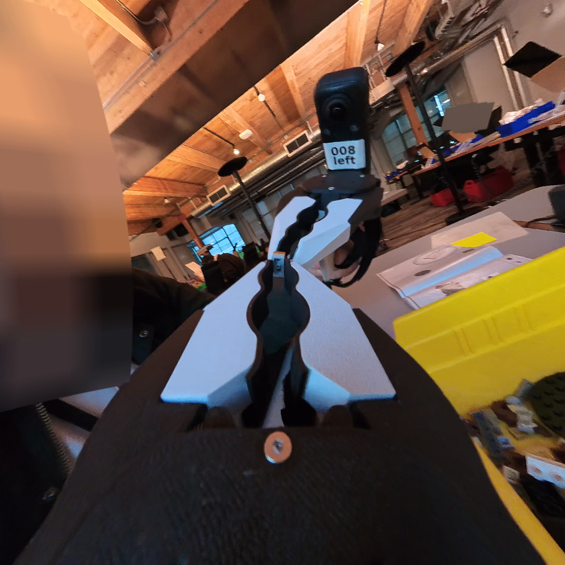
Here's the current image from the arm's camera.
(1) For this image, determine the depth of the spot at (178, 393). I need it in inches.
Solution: about 2.6 inches
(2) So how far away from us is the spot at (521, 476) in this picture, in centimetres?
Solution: about 14.9 centimetres
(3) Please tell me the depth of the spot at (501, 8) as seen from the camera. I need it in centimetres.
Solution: about 467.1 centimetres
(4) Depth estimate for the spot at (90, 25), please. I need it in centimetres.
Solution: about 223.7 centimetres
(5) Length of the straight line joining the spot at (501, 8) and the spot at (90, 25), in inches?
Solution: about 284.5 inches
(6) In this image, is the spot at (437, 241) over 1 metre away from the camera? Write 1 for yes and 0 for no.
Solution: 0
